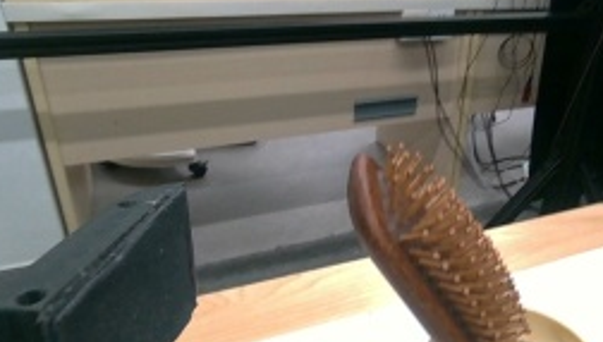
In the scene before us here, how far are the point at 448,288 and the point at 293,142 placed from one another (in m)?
2.088

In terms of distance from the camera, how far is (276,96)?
1.473m

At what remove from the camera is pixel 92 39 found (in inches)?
38.13

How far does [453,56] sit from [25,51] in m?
1.128

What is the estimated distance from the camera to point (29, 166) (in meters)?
1.329

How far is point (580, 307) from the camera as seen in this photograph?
0.433m

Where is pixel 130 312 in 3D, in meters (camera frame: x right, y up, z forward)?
(-0.023, -0.020, 0.076)

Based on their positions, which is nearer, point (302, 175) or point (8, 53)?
point (8, 53)

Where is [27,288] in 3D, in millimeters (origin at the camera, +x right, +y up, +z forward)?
(-31, -14, 65)

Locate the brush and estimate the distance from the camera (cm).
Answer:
(443, 254), 20.1 cm

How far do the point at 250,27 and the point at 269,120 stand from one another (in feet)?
1.607

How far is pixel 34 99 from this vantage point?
1.291 metres

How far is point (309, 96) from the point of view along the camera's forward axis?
4.931 feet

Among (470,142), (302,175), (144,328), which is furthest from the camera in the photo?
(302,175)

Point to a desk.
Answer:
(264, 53)

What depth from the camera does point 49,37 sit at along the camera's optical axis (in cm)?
94.7

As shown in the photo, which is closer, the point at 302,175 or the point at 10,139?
the point at 10,139

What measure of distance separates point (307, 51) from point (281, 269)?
61.7cm

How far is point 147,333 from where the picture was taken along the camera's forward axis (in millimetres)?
81
